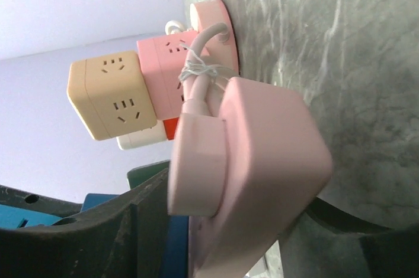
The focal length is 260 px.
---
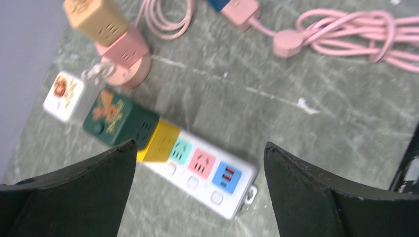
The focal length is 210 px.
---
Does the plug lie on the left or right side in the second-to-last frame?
left
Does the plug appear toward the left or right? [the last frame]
left
